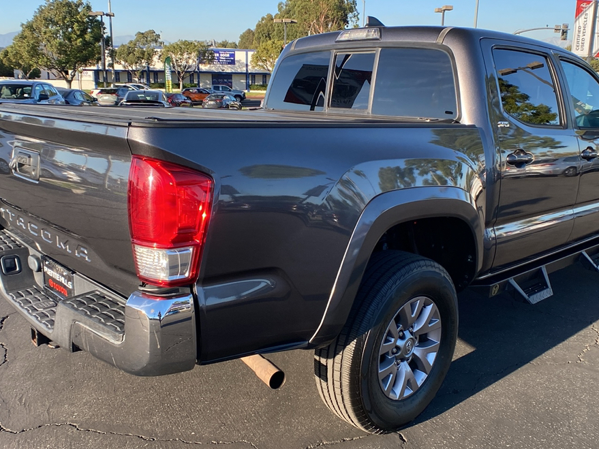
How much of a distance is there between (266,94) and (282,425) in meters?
2.86

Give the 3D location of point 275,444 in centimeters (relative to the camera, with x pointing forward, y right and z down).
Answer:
(272, -11, 105)

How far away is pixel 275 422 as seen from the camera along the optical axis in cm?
291

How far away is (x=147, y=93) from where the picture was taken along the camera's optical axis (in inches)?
945

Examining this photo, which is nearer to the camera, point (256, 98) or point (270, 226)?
point (270, 226)

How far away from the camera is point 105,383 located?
127 inches

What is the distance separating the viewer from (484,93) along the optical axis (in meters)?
3.20

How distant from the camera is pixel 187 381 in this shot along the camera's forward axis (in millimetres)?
3296

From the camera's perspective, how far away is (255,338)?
2.26m

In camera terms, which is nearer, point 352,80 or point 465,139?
point 465,139

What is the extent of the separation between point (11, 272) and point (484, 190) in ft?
8.27

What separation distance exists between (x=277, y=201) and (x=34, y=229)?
4.61 feet

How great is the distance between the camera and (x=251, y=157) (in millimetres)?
2092

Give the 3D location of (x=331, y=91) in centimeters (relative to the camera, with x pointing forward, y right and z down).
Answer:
(407, 23, -95)

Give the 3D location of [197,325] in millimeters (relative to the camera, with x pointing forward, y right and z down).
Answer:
(2068, -368, 366)

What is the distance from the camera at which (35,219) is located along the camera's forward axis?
2789 mm

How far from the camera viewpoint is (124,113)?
295 centimetres

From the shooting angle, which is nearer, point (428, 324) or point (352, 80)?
point (428, 324)

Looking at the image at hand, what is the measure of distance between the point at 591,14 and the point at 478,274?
20030 millimetres

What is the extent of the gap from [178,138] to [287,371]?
6.30 ft

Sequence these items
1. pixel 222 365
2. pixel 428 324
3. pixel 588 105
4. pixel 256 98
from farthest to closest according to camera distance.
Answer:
pixel 256 98 > pixel 588 105 > pixel 222 365 > pixel 428 324

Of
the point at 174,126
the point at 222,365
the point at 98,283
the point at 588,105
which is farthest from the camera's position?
the point at 588,105

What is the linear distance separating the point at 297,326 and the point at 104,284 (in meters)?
0.83
